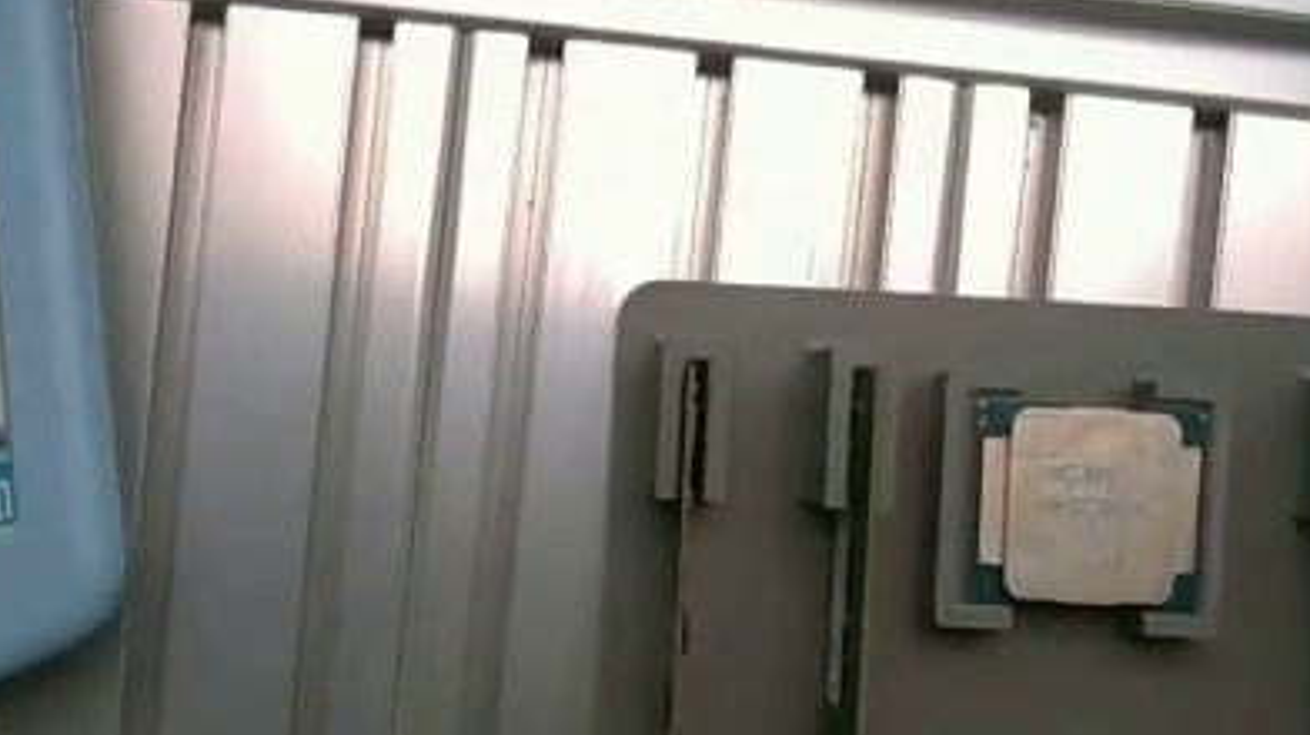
- How wide do my fingers need to spread to hold the square silver processor chip seen at (1087, 489)? Use cm.
- 4.8 centimetres
- Estimate depth: the square silver processor chip seen at (1087, 489). Use cm.
- 29.0 centimetres
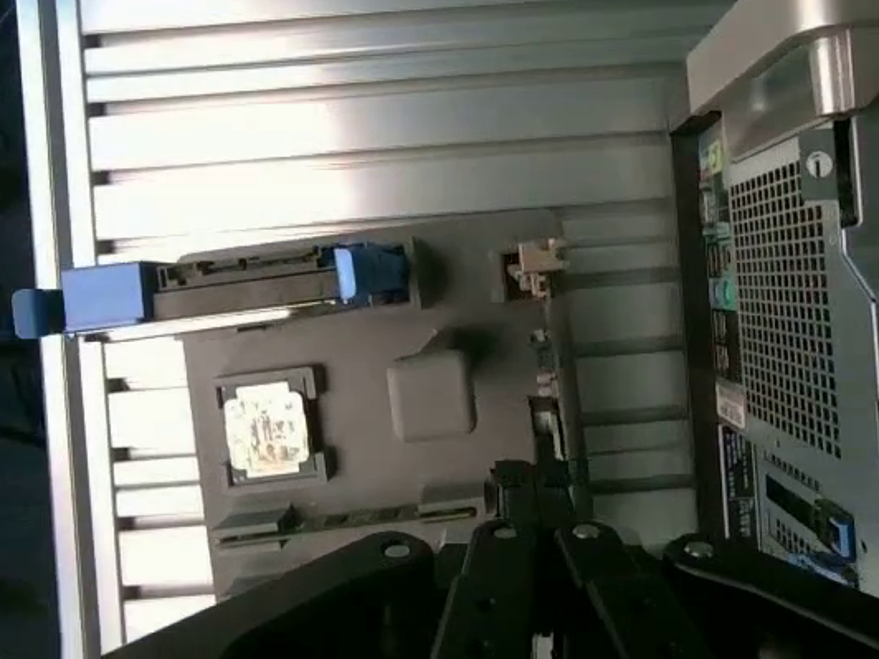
- Estimate depth: the square silver processor chip seen at (268, 435). Use cm.
- 34.9 centimetres
